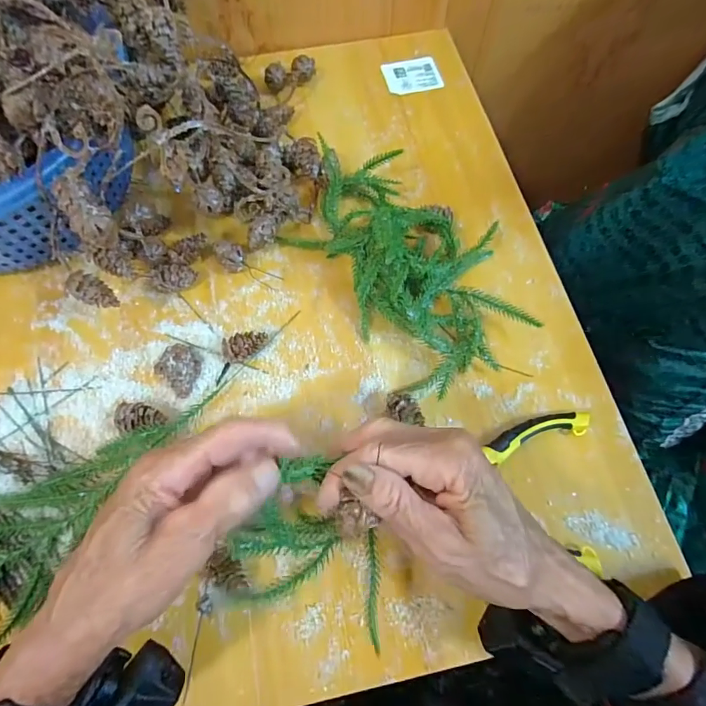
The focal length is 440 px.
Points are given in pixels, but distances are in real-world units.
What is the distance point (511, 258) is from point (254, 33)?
14.77 inches

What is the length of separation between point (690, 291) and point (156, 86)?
1.717 feet

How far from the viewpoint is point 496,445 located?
322 millimetres

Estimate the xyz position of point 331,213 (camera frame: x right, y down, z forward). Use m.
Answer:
(-0.018, -0.121, 0.380)

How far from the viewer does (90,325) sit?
36.9 cm

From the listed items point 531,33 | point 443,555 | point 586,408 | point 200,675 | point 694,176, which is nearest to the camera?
point 443,555

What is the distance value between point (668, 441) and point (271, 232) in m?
0.588

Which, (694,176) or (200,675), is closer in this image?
(200,675)

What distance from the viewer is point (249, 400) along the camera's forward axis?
13.49 inches

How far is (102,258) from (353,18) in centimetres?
38.7

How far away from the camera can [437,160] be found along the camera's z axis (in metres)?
0.434

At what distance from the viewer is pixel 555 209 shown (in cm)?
76.0

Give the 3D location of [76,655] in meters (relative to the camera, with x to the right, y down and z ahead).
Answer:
(-0.112, 0.122, 0.178)

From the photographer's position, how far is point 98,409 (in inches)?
13.35

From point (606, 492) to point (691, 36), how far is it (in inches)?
26.14

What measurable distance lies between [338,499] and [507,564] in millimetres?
86

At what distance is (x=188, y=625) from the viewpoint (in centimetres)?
28.8

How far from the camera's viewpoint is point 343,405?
13.46 inches

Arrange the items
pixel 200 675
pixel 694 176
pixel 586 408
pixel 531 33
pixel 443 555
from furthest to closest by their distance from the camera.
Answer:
1. pixel 531 33
2. pixel 694 176
3. pixel 586 408
4. pixel 200 675
5. pixel 443 555

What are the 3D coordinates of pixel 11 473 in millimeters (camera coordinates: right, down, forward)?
(-248, 88, 318)

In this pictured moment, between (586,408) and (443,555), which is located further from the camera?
(586,408)

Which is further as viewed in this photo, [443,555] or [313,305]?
[313,305]

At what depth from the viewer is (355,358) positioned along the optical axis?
35.6 centimetres
